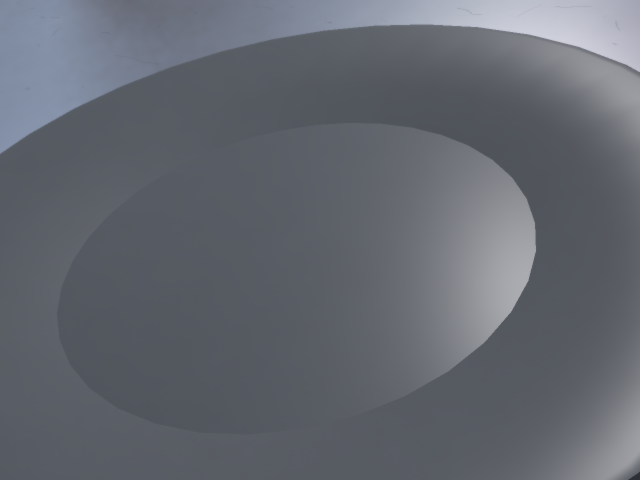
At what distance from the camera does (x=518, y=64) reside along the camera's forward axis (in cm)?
29.9

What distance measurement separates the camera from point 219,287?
0.799 feet

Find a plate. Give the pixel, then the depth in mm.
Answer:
(330, 267), 242 mm

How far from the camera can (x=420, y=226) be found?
0.819 feet

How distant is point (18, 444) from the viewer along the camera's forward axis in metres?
0.20

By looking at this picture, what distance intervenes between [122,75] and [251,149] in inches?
5.03

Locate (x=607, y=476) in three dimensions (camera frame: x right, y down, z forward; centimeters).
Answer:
(5.5, 4.5, 15.1)

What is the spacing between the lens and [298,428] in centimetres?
19.4

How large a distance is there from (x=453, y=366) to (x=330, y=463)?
0.04 metres

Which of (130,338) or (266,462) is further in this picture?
(130,338)

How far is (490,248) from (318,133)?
0.10 m

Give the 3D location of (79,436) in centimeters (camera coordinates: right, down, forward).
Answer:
(-6.0, 4.9, 20.0)

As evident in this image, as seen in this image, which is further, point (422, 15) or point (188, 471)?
point (422, 15)

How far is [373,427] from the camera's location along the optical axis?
0.614ft

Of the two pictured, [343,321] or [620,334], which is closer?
[620,334]

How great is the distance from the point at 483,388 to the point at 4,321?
0.15 metres

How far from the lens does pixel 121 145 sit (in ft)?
1.04

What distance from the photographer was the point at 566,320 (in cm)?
20.0
